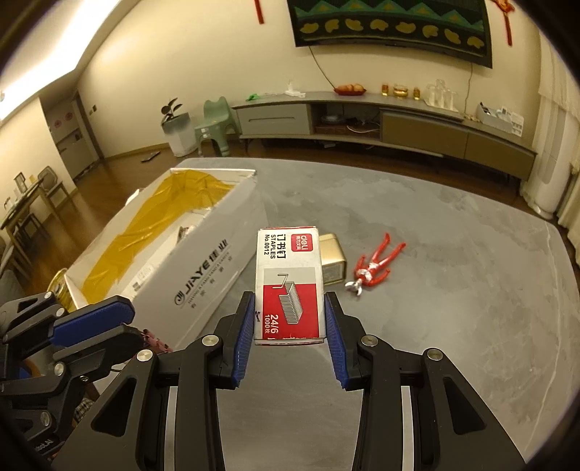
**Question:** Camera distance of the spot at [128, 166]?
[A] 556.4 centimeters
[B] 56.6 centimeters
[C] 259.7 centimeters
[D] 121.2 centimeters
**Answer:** [C] 259.7 centimeters

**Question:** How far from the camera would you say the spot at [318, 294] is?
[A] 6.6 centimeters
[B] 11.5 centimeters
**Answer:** [B] 11.5 centimeters

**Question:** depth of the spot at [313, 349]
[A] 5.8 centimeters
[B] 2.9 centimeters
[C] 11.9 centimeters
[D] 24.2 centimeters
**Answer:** [D] 24.2 centimeters

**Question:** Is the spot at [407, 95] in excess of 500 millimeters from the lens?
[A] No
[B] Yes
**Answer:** [B] Yes

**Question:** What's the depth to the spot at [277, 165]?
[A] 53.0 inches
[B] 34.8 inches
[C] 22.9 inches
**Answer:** [C] 22.9 inches

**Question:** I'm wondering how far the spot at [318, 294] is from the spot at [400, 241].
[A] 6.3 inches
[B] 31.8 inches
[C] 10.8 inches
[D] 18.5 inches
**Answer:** [C] 10.8 inches

